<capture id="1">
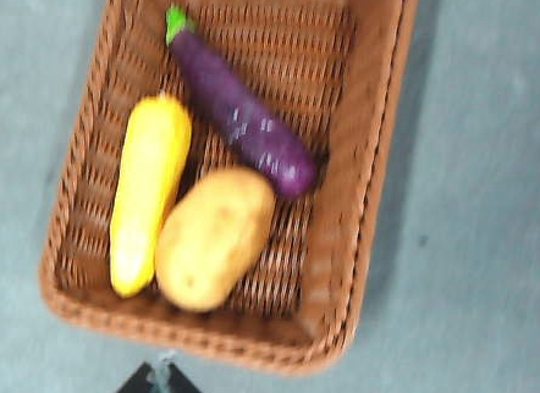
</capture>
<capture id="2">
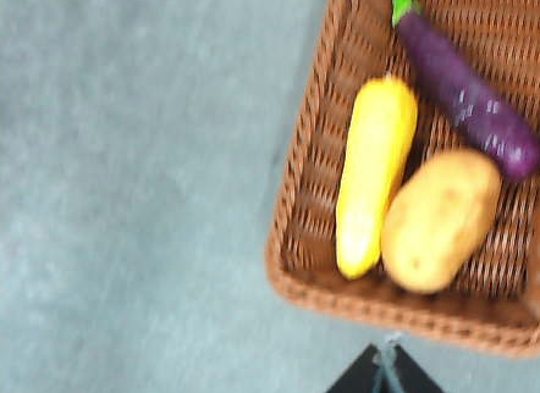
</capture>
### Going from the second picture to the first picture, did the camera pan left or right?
Right

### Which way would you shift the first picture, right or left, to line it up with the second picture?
Right

